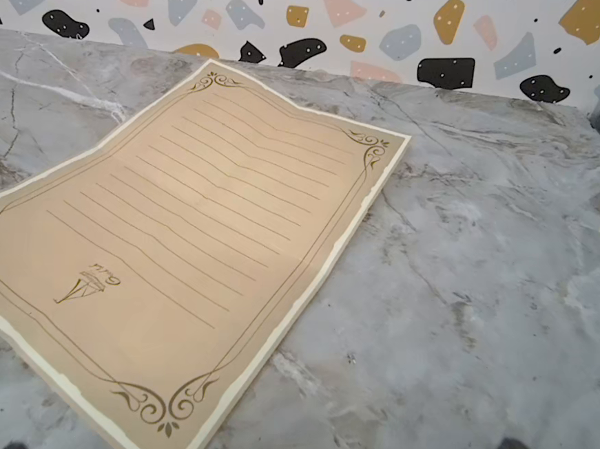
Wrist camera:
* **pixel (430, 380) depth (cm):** 22.8
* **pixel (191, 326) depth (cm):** 22.8
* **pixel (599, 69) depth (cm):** 46.9
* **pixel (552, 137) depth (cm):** 41.4
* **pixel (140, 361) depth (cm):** 21.1
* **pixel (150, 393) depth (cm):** 20.1
